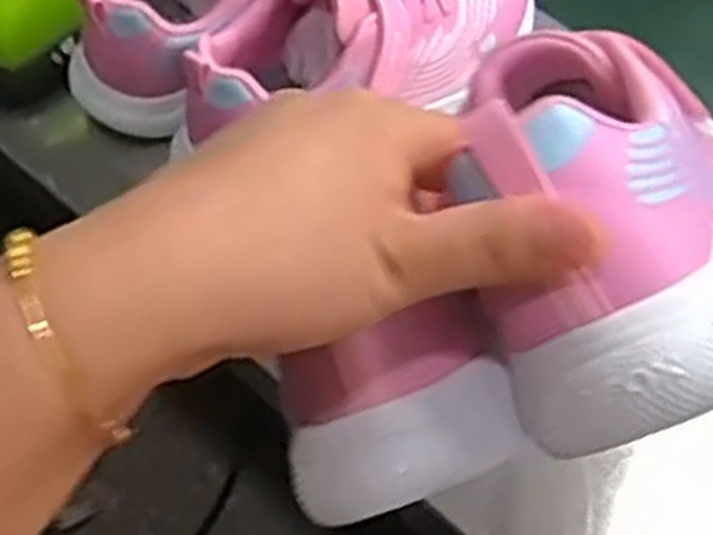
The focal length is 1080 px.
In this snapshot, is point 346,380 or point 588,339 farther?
point 346,380

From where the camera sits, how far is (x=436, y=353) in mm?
301

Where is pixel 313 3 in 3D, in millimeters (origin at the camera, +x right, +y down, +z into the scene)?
(-20, -127, 520)

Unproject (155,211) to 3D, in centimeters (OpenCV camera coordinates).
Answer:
(-4.3, -1.3, 24.3)

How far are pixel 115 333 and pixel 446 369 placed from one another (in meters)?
0.102

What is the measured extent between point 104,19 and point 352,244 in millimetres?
296

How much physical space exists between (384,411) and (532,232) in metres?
0.072

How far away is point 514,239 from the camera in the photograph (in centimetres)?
25.1

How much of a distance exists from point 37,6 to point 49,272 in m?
0.348

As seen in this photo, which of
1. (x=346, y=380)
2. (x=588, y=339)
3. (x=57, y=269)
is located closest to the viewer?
(x=57, y=269)

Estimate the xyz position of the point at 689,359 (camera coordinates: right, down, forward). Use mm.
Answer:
(79, 22, 252)

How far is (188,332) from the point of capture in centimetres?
23.9

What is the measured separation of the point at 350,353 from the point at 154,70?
0.892 ft

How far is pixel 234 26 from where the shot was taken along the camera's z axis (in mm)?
513

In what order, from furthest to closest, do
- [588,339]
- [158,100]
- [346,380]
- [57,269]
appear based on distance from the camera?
[158,100], [346,380], [588,339], [57,269]

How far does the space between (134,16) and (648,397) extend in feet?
1.113

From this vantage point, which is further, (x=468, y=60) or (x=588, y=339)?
(x=468, y=60)

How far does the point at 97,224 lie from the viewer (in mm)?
243

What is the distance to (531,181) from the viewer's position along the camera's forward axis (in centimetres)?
26.0

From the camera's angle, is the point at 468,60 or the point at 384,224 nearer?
the point at 384,224

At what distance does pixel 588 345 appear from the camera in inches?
10.21

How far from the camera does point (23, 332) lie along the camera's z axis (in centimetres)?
22.9

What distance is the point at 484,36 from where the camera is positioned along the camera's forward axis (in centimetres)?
55.5
